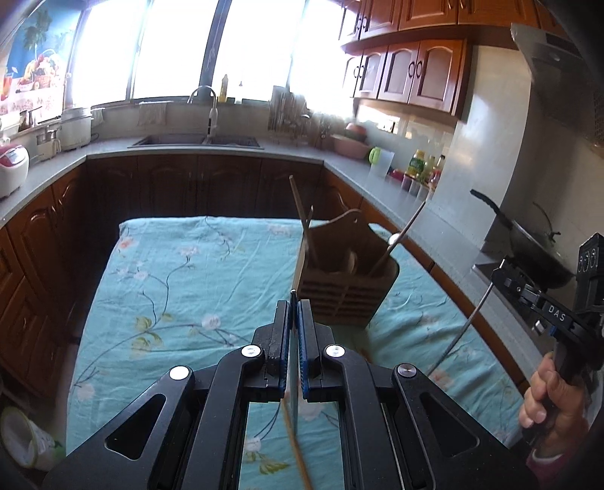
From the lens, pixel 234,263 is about 0.5 meters away.
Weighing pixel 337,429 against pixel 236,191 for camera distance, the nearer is pixel 337,429.
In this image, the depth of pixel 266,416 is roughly 0.2 meters.
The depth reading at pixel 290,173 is 1.3 meters.
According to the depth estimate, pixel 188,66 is 1.3 meters from the camera.
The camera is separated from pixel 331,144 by 1.6 meters.
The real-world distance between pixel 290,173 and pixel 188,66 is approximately 1.3 meters.
